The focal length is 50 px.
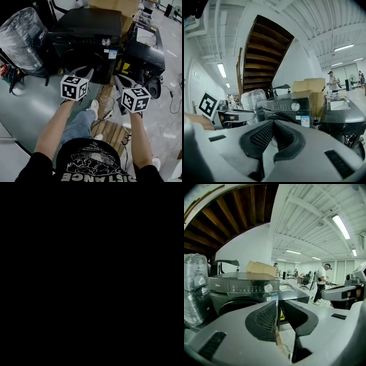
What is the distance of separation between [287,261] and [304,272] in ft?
6.659

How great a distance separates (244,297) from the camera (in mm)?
346

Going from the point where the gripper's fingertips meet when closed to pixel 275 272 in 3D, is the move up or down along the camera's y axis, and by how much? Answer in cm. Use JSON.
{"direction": "up", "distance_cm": 9.9}

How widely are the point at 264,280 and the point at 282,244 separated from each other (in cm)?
347.9

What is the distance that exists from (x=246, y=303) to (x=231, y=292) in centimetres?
13.0

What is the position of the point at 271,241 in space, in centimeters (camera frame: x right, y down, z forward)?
(-18.3, -146.5, 214.7)

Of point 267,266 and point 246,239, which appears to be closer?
point 267,266

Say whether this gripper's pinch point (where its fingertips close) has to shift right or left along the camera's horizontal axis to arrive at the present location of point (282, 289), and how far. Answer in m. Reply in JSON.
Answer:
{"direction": "right", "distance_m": 0.131}

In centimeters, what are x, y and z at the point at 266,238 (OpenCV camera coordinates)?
(-29.9, -114.5, 148.0)

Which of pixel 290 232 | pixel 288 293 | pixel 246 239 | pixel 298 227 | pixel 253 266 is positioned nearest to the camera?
pixel 288 293

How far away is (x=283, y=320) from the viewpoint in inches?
29.38

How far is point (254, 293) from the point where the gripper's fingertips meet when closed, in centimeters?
31.8

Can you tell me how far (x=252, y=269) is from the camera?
92.0 cm

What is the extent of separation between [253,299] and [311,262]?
607.6 centimetres

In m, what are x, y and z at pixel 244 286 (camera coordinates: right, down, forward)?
(-0.214, 0.081, 0.341)

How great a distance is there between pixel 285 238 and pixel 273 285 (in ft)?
8.570

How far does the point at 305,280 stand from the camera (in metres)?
3.555

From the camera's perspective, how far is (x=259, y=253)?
59.48 inches

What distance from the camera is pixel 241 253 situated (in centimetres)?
136.4

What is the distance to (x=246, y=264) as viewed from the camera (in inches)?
56.96

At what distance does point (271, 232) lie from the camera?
1.734 meters

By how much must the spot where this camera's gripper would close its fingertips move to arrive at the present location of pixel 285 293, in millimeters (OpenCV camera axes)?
(147, 246, 709)

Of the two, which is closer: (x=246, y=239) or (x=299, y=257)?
(x=246, y=239)

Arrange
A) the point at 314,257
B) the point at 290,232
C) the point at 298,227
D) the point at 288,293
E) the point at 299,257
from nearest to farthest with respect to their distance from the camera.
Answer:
the point at 288,293
the point at 298,227
the point at 290,232
the point at 314,257
the point at 299,257

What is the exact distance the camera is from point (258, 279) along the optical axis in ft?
1.247

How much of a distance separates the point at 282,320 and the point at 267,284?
810mm

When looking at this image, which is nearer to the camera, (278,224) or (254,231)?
(254,231)
